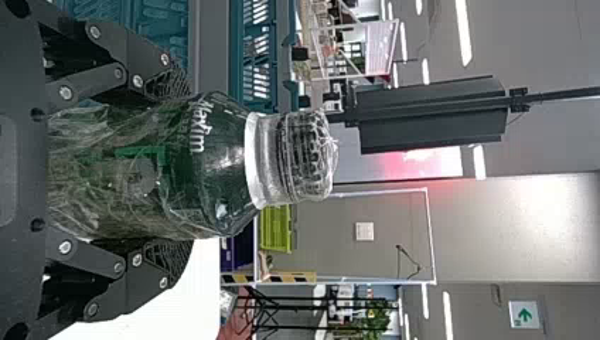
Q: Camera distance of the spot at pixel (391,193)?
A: Around 2.162m.
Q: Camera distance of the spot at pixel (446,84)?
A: Around 1.561m.
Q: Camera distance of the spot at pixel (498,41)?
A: Around 3.167m.
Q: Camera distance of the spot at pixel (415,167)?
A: Around 2.201m.
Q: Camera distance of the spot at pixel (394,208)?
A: Around 2.149m.
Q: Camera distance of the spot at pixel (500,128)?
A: Around 1.493m.
